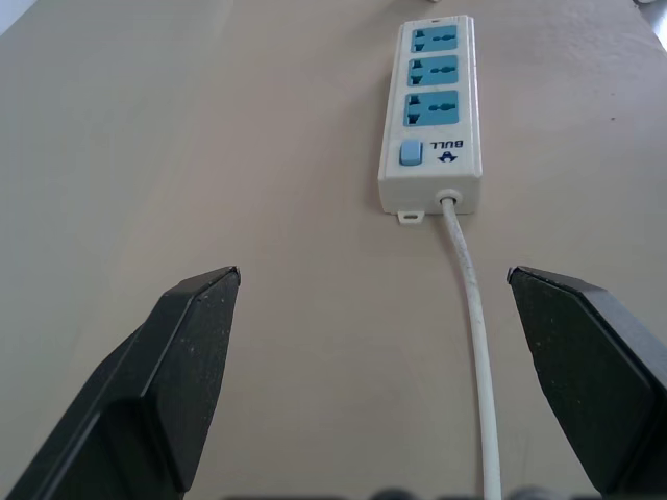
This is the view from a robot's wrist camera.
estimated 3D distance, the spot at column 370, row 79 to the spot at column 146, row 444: 32.6 centimetres
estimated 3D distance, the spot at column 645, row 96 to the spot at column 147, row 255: 34.5 centimetres
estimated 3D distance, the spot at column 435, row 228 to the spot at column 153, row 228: 19.3 centimetres
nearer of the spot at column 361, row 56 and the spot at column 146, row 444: the spot at column 146, row 444
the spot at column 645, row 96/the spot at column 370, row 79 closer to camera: the spot at column 645, row 96
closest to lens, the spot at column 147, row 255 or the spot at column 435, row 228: the spot at column 435, row 228
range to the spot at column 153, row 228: 28.9 centimetres
